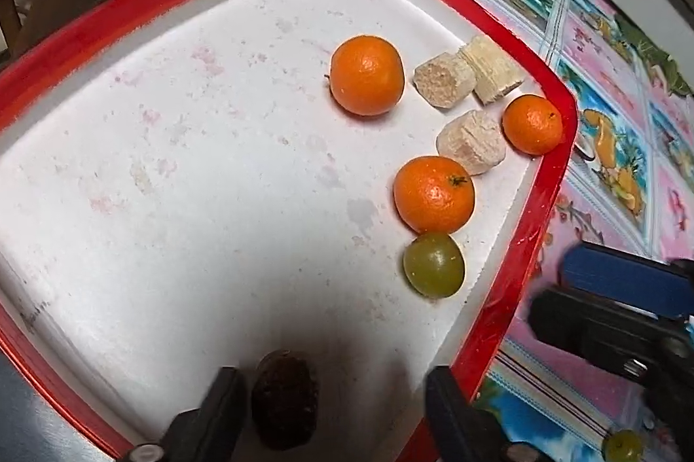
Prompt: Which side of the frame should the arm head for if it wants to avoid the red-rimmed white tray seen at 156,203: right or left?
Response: right

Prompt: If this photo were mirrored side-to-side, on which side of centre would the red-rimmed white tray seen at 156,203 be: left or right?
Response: right

